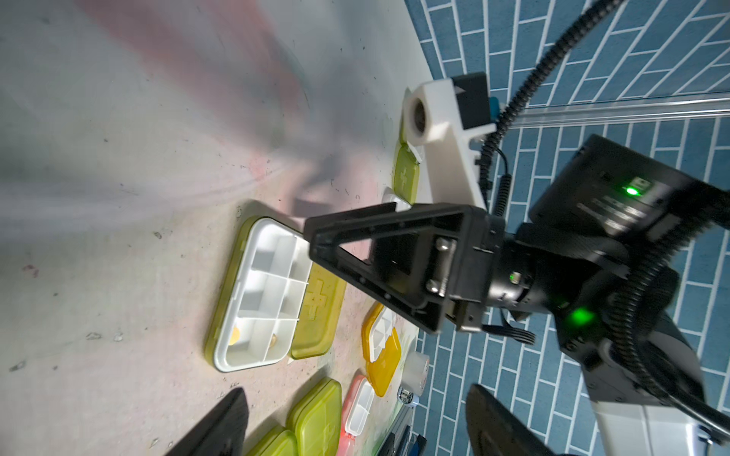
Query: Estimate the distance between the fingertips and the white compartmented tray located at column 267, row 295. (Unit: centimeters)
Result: 12.2 cm.
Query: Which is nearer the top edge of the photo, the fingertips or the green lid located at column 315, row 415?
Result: The fingertips.
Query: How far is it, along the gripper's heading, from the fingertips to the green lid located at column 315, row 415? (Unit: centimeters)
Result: 9.2 cm.
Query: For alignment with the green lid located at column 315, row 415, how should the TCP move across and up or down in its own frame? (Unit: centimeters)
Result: 4.0 cm to the left, then 16.7 cm down.
